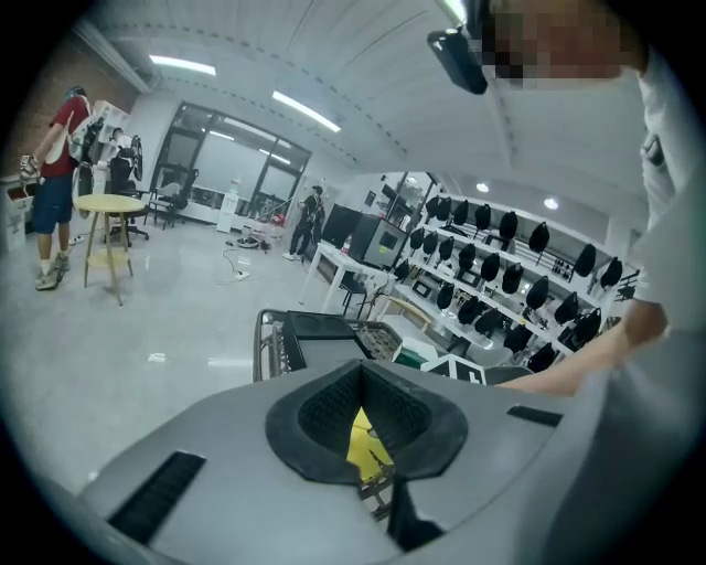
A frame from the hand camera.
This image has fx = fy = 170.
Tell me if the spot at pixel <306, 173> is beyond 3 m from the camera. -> Yes.
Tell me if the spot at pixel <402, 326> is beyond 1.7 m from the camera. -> Yes.
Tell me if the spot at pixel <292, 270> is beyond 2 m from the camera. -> Yes.
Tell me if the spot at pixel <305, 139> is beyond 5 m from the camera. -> No.
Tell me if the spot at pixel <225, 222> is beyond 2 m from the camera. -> Yes.
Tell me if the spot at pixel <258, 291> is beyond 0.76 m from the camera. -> Yes.
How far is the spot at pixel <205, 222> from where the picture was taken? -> 2.92 m.
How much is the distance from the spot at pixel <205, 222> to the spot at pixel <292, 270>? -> 2.63 m.
